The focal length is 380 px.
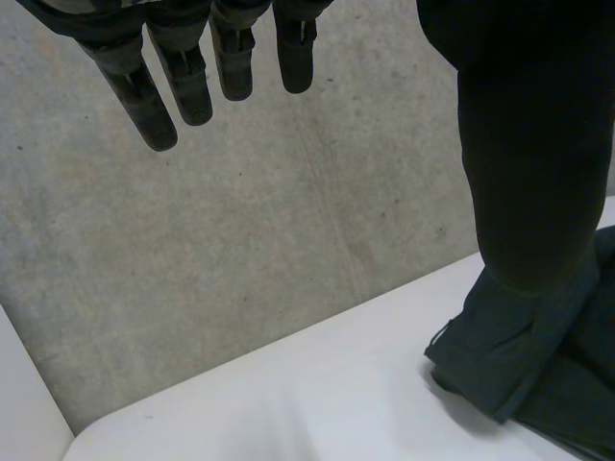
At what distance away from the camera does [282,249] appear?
2.327 ft

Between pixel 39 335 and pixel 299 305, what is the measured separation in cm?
44.7

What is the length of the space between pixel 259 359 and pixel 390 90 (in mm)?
560

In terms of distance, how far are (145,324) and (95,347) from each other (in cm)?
9.1

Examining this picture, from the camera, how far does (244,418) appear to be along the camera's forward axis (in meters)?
0.534

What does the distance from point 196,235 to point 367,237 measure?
32.5 centimetres

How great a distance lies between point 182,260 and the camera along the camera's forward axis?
66.8 centimetres

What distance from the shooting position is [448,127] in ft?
2.490

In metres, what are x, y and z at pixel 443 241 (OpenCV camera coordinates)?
(0.284, 0.017, 0.791)

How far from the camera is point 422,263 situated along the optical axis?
78.6 cm

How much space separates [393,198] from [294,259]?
23.2cm

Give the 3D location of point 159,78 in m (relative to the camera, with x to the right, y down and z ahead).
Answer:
(-0.245, -0.255, 0.615)

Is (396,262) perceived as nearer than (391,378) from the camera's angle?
No

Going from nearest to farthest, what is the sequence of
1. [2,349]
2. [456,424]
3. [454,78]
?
[456,424] → [2,349] → [454,78]

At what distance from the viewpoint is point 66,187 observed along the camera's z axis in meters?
0.608

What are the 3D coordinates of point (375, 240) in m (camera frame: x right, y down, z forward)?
(0.133, 0.014, 0.754)

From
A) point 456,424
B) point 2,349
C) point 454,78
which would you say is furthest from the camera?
point 454,78

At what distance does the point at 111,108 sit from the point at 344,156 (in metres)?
0.406

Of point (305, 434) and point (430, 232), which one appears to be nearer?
point (305, 434)

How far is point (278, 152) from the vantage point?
0.683 m

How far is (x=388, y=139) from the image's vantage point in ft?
2.402

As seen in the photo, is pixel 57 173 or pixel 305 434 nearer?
pixel 305 434

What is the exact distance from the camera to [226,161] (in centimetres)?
66.4
